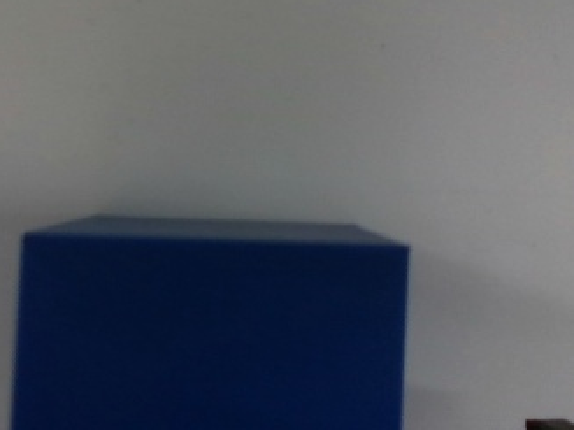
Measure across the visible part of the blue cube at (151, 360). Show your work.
True size ~ 6.0 cm
Endpoints: (16, 357), (402, 368)
Apparent size = sqrt((402 - 16)**2 + (368 - 357)**2) = 386 px
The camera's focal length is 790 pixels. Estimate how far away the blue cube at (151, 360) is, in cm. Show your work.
Depth = focal length * true size / apparent size = 790 * 6.0 / 386 = 12.3 cm
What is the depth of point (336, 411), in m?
0.12
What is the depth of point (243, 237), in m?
0.13
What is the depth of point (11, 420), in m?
0.12
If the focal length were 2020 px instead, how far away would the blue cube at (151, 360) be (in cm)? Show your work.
Depth = focal length * true size / apparent size = 2020 * 6.0 / 386 = 31.4 cm
